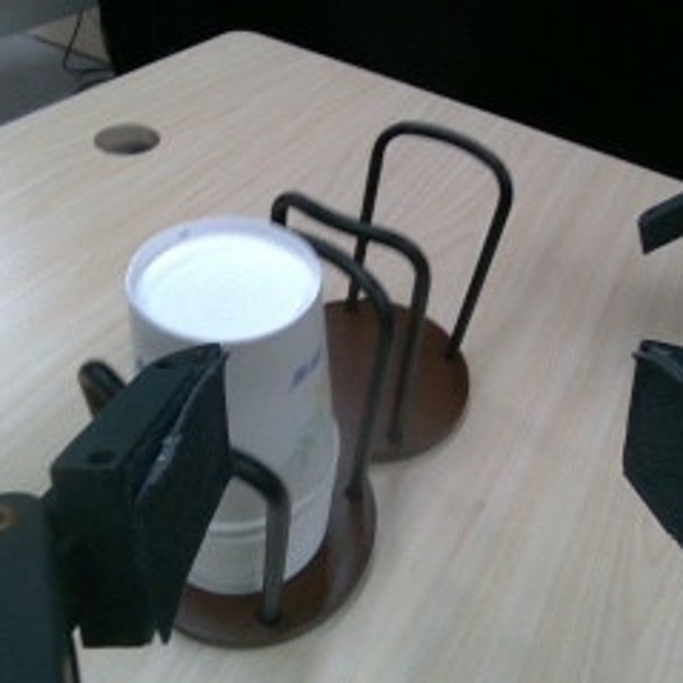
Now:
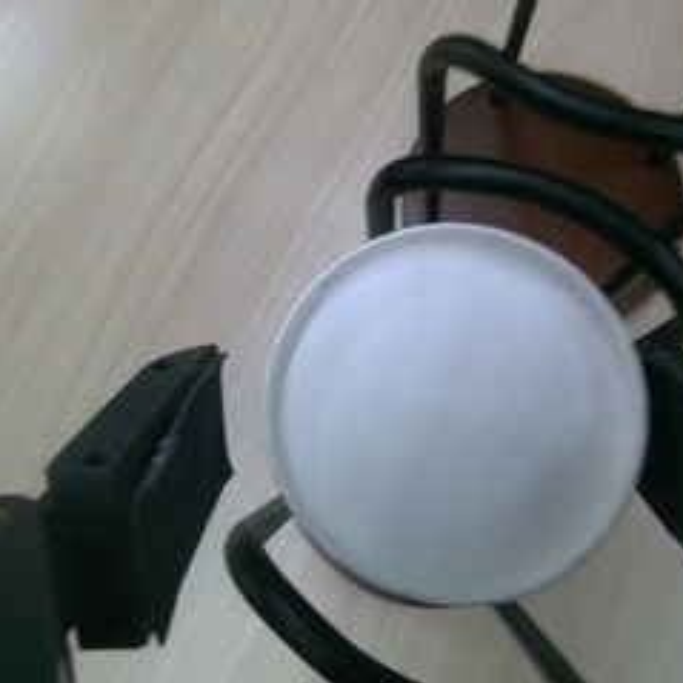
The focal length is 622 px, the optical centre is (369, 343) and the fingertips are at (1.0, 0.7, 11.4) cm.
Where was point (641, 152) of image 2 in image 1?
[441, 352]
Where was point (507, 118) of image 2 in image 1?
[355, 321]
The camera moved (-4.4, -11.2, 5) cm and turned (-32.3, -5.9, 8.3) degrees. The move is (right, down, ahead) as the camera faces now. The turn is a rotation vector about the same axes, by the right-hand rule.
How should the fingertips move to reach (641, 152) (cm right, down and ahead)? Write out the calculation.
In image 1: (441, 352)
Lens distortion: small
With the camera's turn undone = (441, 352) rotated by (32.3, 5.9, -8.3) degrees = (499, -60)
Parallax in y = -60 - 152 = -212 px
Pixels from centre = -60 - 343 = -403 px
Depth = (focal length × move down - pixels from centre × move ahead) / parallax = (622 × (-11.2) - (-403) × 5) / (-212) = (-6966.4 - (-2015)) / (-212) = -4951.4 / (-212) = 23.4 cm
Right of the camera = (x - centre x) × depth / focal length = (641 - 369) × 23.4 / 622 = 10.2 cm
Down from the camera = (y - centre y) × depth / focal length = (152 - 343) × 23.4 / 622 = -7.2 cm
From the fingertips = (right, down, depth) - fingertips = (10.2, -7.2, 23.4) - (1.0, 0.7, 11.4) = (9.2, -7.9, 12.0) cm
Between the fingers? no
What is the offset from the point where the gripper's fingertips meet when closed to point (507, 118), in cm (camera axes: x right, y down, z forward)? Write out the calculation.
In image 1: (355, 321)
Lens distortion: small
With the camera's turn undone = (355, 321) rotated by (32.3, 5.9, -8.3) degrees = (391, -84)
Parallax in y = -84 - 118 = -202 px
Pixels from centre = -84 - 343 = -427 px
Depth = (focal length × move down - pixels from centre × move ahead) / parallax = (622 × (-11.2) - (-427) × 5) / (-202) = (-6966.4 - (-2135)) / (-202) = -4831.4 / (-202) = 23.9 cm
Right of the camera = (x - centre x) × depth / focal length = (507 - 369) × 23.9 / 622 = 5.3 cm
Down from the camera = (y - centre y) × depth / focal length = (118 - 343) × 23.9 / 622 = -8.6 cm
From the fingertips = (right, down, depth) - fingertips = (5.3, -8.6, 23.9) - (1.0, 0.7, 11.4) = (4.3, -9.3, 12.5) cm
Between the fingers? no
